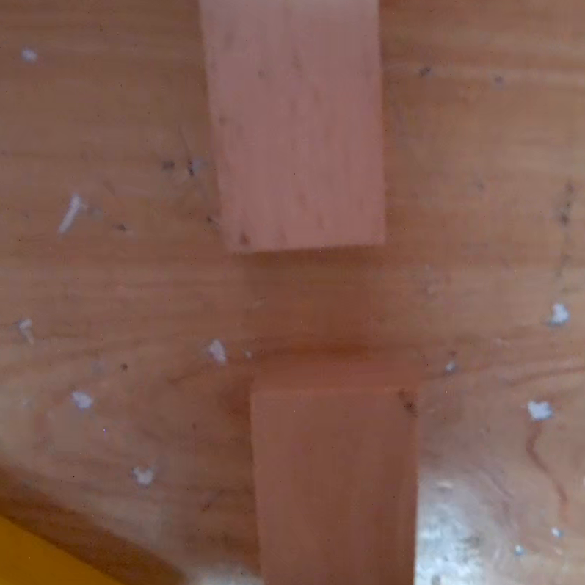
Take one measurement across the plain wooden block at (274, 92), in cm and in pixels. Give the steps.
Actual span ~ 2.5 cm
Edge pixels: (208, 95), (381, 89)
Span in the image = sqrt((381 - 208)**2 + (95 - 89)**2) = 173 px
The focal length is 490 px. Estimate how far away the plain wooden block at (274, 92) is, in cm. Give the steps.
Depth = focal length * actual span / span in the image = 490 * 2.5 / 173 = 7.1 cm
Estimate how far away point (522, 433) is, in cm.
9.9
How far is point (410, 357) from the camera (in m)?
0.094
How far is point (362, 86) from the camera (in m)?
0.071
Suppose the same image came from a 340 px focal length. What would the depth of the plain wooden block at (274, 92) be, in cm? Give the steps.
Depth = focal length * actual span / span in the image = 340 * 2.5 / 173 = 4.9 cm
